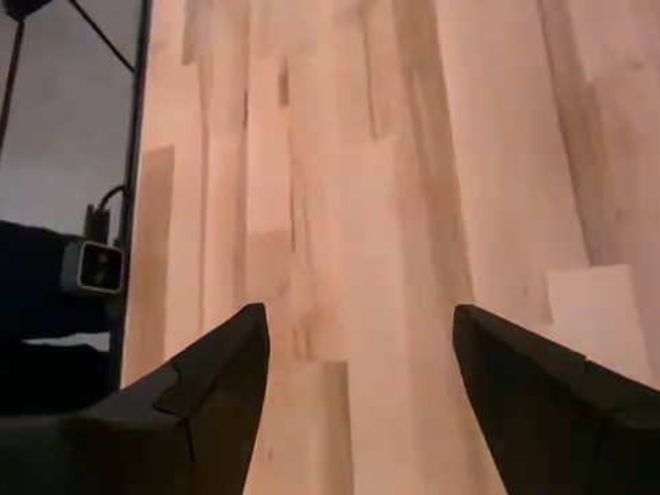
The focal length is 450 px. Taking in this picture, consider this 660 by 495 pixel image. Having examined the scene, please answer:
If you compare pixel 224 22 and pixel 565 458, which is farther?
pixel 224 22

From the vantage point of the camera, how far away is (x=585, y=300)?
0.259m

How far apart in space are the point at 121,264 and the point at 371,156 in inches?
10.45

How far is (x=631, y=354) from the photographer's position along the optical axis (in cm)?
24.4

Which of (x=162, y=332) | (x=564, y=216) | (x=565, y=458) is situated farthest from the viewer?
(x=162, y=332)

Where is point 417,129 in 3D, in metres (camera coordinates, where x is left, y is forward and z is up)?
(-0.065, 0.331, 0.087)

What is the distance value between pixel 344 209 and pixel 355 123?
0.072 meters

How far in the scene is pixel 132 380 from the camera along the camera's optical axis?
398 mm

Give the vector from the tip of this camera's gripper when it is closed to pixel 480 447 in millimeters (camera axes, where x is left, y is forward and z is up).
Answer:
(-81, 157, -102)

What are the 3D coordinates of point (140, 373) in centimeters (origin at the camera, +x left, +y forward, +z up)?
(17.0, 39.5, -11.3)

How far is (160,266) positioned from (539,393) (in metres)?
0.393

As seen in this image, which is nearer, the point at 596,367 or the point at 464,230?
the point at 596,367

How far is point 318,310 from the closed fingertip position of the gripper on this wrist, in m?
0.226

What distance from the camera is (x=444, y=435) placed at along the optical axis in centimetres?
27.6

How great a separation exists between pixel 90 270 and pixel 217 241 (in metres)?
0.133

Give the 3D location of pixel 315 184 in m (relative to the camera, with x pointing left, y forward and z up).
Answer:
(0.012, 0.359, 0.051)

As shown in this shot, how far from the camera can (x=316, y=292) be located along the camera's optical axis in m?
0.337

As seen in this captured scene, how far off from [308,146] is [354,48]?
0.091 metres

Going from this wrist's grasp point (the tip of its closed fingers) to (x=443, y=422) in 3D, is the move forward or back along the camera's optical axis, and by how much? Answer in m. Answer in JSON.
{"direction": "forward", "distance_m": 0.169}

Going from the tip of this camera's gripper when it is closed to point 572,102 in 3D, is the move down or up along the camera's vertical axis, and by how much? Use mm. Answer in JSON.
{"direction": "up", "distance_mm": 112}

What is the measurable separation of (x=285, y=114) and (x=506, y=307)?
242 millimetres

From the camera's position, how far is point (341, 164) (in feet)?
1.157

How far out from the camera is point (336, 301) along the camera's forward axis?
32.9 centimetres

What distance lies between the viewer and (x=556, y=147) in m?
0.285

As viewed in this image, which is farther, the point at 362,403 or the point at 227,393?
the point at 362,403

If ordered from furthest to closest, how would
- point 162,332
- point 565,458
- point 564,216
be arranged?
point 162,332, point 564,216, point 565,458

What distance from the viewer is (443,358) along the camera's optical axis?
0.287 m
